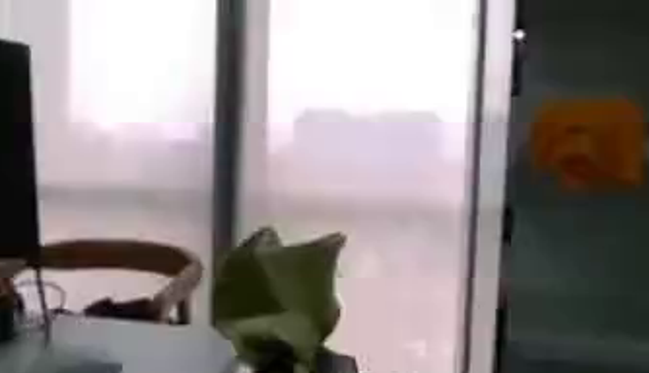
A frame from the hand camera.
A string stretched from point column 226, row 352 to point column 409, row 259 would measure 1.0 m.
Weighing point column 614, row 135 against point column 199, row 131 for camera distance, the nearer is point column 614, row 135.
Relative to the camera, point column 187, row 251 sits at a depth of 1.8 m.
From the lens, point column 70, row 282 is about 1.9 m away.
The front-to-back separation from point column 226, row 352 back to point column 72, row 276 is 1.1 m.
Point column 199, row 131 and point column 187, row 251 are 0.4 m apart.
